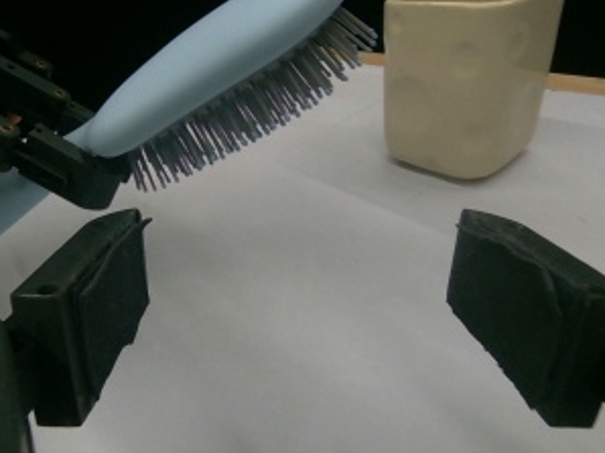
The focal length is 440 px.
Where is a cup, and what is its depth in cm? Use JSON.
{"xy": [467, 29], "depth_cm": 23.0}
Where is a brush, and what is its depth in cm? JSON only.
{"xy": [246, 68], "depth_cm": 15.3}
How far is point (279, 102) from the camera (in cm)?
16.4
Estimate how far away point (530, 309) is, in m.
0.07
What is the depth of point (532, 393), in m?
0.07
